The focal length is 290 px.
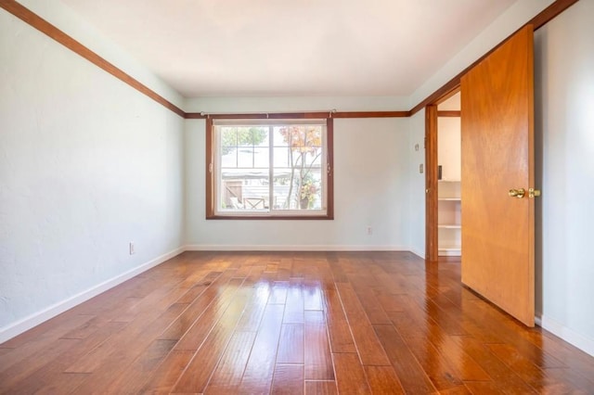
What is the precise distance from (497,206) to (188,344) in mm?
2424

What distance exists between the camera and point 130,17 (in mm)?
2363

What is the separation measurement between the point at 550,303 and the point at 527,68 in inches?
61.8

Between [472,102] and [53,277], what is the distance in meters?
3.69

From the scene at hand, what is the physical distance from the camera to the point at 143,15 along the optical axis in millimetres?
2338

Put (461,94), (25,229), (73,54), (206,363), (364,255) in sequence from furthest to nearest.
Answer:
(364,255) > (461,94) > (73,54) > (25,229) > (206,363)

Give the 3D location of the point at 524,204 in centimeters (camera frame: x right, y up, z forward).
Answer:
(154, -5, 195)

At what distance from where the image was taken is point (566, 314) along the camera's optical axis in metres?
1.78

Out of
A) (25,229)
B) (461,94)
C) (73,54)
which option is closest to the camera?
(25,229)

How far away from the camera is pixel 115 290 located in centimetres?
268

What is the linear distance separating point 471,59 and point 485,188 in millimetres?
1330

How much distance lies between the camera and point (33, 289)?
1960 mm

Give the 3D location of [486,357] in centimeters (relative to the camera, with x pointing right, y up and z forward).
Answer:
(106, -89, 161)

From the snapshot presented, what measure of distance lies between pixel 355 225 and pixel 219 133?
256 centimetres

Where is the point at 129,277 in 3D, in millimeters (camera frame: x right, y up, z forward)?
(-1759, -843, 3025)

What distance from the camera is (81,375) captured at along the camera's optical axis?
145 cm

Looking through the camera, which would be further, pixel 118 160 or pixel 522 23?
pixel 118 160

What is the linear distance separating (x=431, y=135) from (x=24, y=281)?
4192 mm

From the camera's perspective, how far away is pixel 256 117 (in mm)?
4398

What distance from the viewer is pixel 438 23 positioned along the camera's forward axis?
244 cm

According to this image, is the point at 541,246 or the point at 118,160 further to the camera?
the point at 118,160

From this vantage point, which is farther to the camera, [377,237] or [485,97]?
[377,237]

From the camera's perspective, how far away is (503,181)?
217 centimetres
